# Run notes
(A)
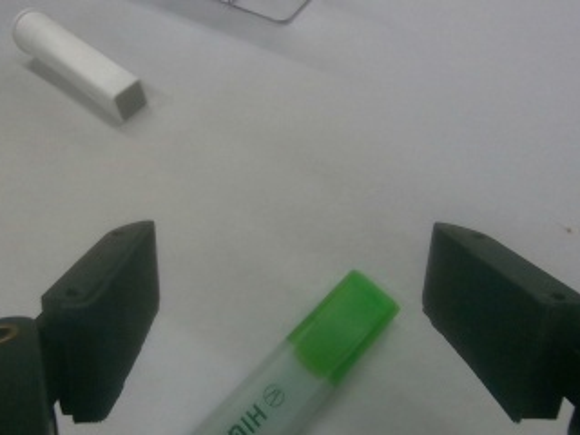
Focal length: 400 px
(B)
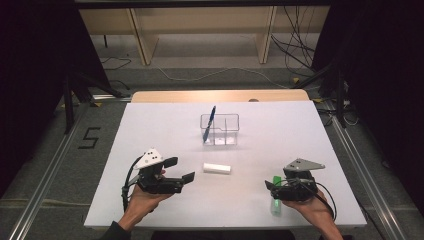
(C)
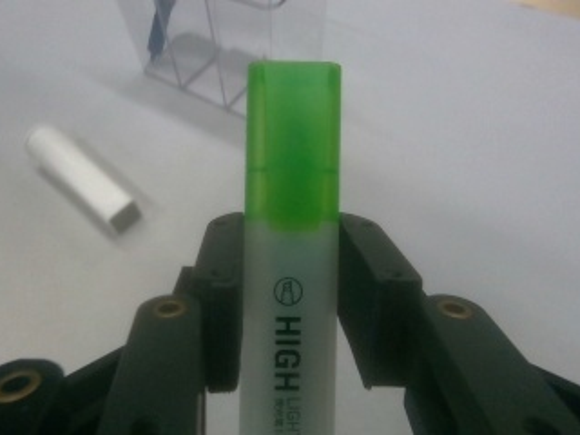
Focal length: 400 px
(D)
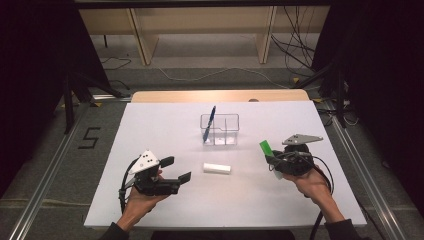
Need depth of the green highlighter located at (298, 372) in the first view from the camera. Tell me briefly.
Roughly 13.8 centimeters.
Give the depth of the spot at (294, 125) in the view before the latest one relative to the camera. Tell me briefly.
Its depth is about 8.5 centimeters.
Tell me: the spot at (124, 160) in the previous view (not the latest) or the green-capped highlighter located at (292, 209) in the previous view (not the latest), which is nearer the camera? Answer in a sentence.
The green-capped highlighter located at (292, 209) in the previous view (not the latest) sits closer.
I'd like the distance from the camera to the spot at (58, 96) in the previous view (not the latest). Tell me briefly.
Maybe 28.1 centimeters.
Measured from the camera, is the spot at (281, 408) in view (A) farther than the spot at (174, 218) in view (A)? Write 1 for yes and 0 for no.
0
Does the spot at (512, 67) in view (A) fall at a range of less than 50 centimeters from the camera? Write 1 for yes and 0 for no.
1
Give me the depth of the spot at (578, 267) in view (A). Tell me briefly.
It's 17.9 centimeters away.
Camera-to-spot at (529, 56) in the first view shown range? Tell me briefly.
24.5 centimeters, roughly.
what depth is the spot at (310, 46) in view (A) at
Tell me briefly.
Roughly 24.3 centimeters.
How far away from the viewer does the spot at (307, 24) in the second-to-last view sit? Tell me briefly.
That's 22.2 centimeters.
